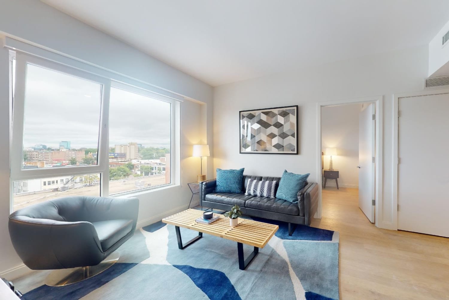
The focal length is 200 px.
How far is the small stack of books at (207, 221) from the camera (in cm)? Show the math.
Opposite edges: (195, 221), (219, 217)
Actual size ~ 30.1 cm
Size in pixels = sqrt((219 - 195)**2 + (221 - 217)**2) = 24 px
Depth = focal length * actual size / size in pixels = 200 * 30.1 / 24 = 250.8 cm
